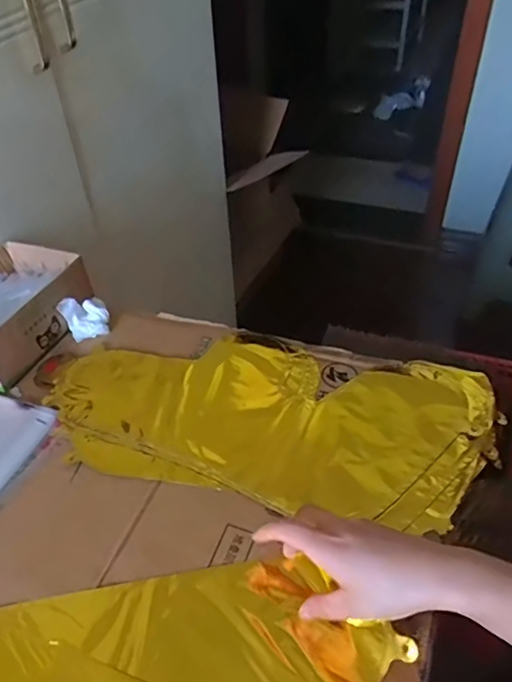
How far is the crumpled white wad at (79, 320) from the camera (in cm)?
64.6
